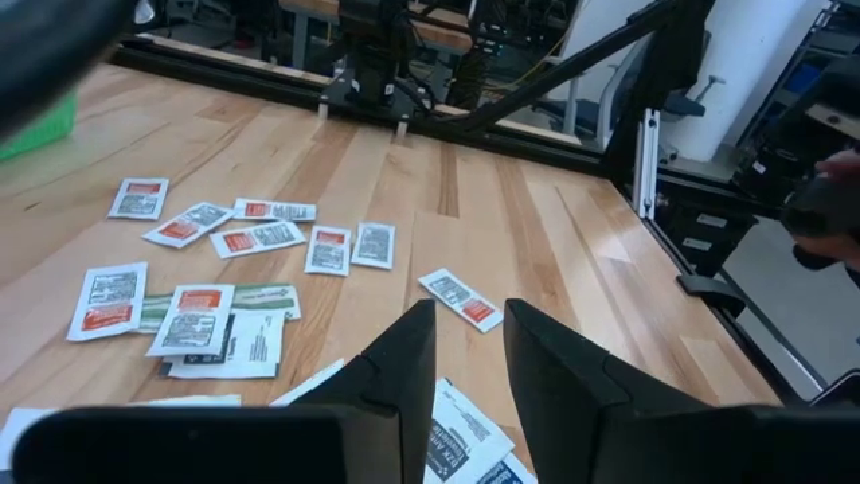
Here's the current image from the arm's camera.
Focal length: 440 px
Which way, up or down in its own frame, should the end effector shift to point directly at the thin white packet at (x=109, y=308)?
Down

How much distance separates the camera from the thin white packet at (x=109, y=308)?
Roughly 239 mm

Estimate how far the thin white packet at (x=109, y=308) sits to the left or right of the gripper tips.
Left 190 mm

